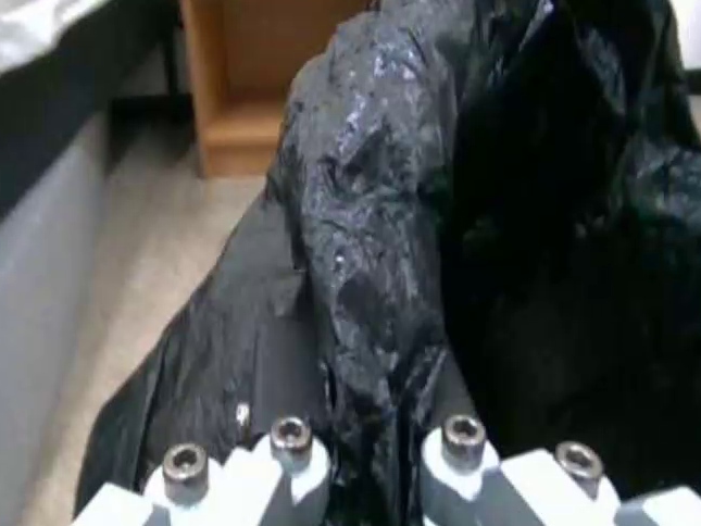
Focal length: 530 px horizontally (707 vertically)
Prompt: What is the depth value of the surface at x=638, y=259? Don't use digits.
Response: Twenty-three centimetres

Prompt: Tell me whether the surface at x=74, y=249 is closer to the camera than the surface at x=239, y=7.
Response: Yes

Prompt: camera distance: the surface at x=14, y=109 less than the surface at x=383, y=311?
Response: No

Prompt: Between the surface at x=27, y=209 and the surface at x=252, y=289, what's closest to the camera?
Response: The surface at x=252, y=289

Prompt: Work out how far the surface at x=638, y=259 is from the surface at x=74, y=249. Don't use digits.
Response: Sixty-eight centimetres

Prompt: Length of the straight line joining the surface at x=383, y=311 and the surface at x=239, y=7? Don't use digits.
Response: One hundred twenty-three centimetres

